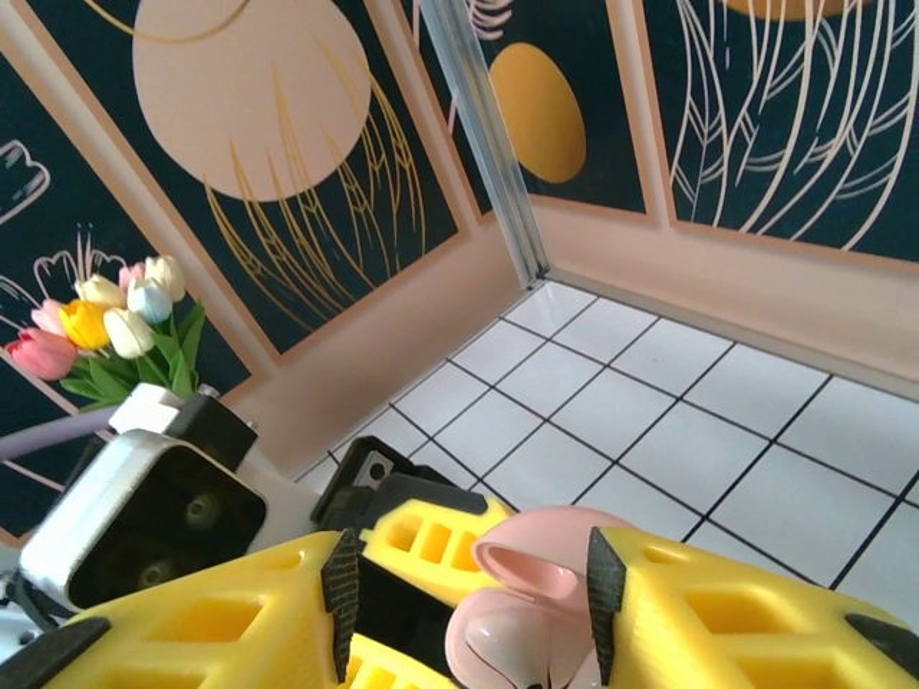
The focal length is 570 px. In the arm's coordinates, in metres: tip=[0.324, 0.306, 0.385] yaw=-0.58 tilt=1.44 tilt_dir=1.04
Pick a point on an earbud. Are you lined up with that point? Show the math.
Earbud: pixel (509, 639)
Spot straight below the gripper: (532, 664)
Offset right in the image ≈ -0.004 m
Offset up in the image ≈ 0.004 m
Image right, in the arm's axes = (cos(yaw), sin(yaw)) = (cos(-0.58), sin(-0.58)) = (0.836, -0.548)
Image up, in the arm's axes = (-sin(yaw), cos(yaw)) = (0.548, 0.836)
Move = offset right × image right + offset up × image up = -0.004 × (0.836, -0.548) + 0.004 × (0.548, 0.836) = (-0.001, 0.006) m
Target = tip + move = (0.324, 0.306) + (-0.001, 0.006) = (0.323, 0.312) m
Distance to move = √((-0.001)² + 0.006²) = 0.006 m
Lined up (within 0.02 m)? 0.006 < 0.02, so yes
